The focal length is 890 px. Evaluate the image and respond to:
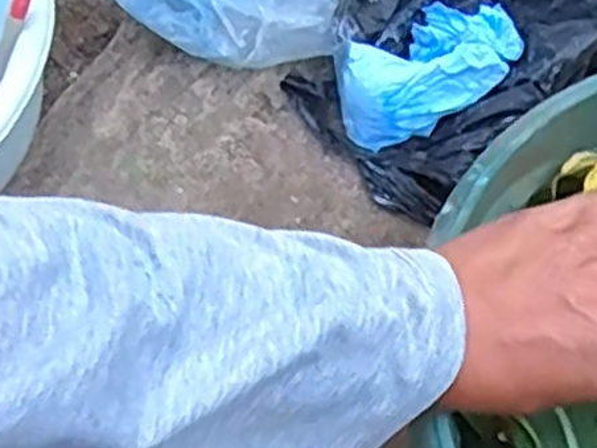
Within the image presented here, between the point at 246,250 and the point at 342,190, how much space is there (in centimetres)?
33.1

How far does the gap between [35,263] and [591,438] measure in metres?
0.240

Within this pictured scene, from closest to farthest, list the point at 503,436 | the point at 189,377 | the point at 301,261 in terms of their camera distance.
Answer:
the point at 189,377 → the point at 301,261 → the point at 503,436

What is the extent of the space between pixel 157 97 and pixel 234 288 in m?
0.385

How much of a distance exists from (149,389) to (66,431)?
0.099 ft

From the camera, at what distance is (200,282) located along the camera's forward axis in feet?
0.857

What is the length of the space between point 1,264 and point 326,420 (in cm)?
12.4

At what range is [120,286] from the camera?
241 millimetres

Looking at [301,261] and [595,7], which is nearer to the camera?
[301,261]

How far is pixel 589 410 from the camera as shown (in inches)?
14.65

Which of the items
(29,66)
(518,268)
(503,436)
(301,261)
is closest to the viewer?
(301,261)

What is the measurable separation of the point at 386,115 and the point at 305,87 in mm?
69

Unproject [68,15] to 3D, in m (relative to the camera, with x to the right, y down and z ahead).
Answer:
(-0.187, -0.170, 0.716)

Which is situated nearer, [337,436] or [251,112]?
[337,436]

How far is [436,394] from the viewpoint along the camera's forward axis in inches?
12.03

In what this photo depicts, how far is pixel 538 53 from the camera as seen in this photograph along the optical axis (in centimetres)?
57.8

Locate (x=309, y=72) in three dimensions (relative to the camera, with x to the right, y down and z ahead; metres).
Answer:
(0.008, -0.108, 0.624)

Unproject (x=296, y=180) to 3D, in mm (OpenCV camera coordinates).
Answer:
(-1, -30, 611)

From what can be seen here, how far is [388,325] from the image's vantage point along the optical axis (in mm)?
285

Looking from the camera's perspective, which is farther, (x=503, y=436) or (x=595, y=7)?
(x=595, y=7)

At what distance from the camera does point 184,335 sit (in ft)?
0.849

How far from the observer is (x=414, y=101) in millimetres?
577

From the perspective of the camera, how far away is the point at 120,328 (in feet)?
0.764
